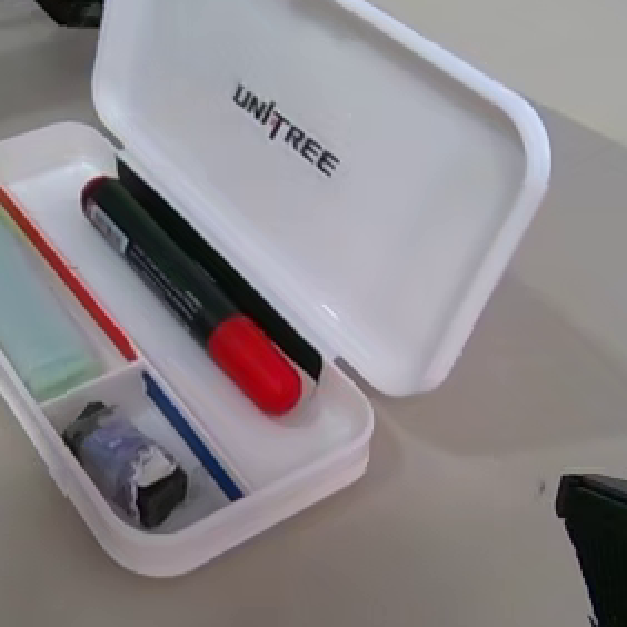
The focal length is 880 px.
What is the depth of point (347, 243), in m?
0.276
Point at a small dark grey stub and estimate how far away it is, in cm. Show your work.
Location: (125, 459)
Edge pixels: (98, 487), (154, 440)
Apparent size = sqrt((154 - 98)**2 + (487 - 440)**2) = 73 px
Physical size ~ 2.1 cm
Distance = focal length * physical size / apparent size = 880 * 2.1 / 73 = 25.3 cm
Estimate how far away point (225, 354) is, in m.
0.284
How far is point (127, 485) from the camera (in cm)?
24.9
